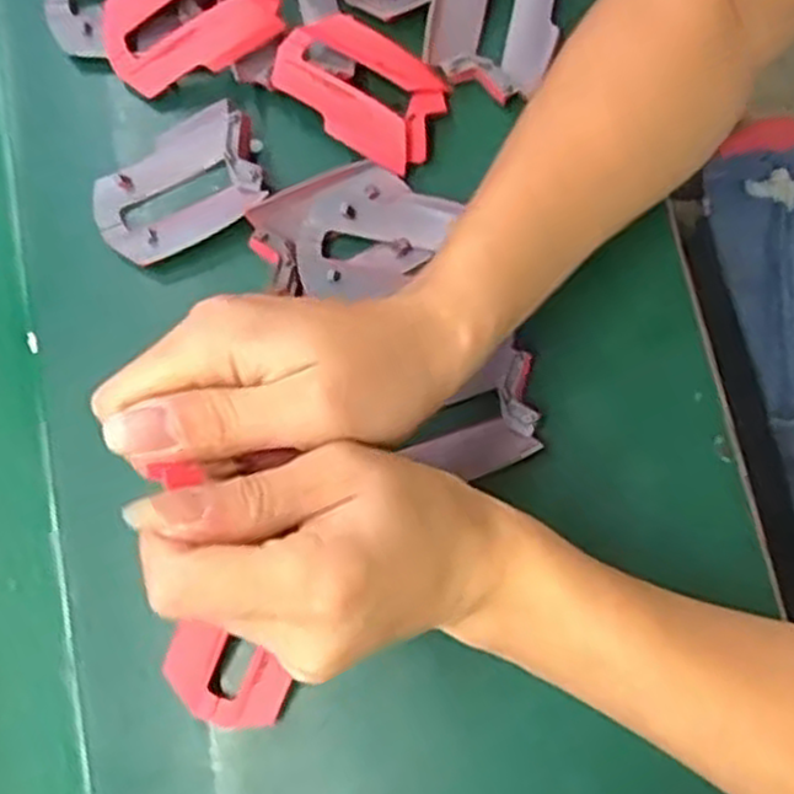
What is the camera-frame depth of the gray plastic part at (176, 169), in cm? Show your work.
Edge pixels: (99, 233), (253, 144)
True size across the view ≈ 8.3 cm
Size in the image = √((253 − 99)² + (233 − 144)²) = 178 px
Focal length ≈ 900 px
Depth = focal length × true size / size in the image = 900 × 8.3 / 178 = 42.0 cm
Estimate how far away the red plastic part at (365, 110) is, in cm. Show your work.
Edge pixels: (279, 46), (429, 146)
True size across the view ≈ 8.5 cm
Size in the image = √((429 − 279)² + (146 − 46)²) = 180 px
Depth = focal length × true size / size in the image = 900 × 8.5 / 180 = 42.5 cm
